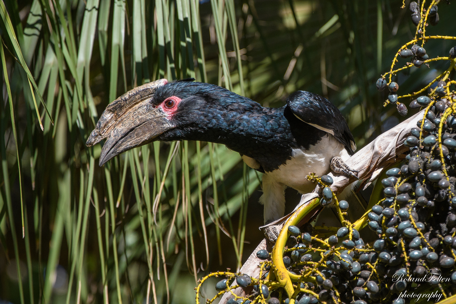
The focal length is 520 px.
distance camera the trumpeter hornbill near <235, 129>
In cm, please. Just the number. 76.6
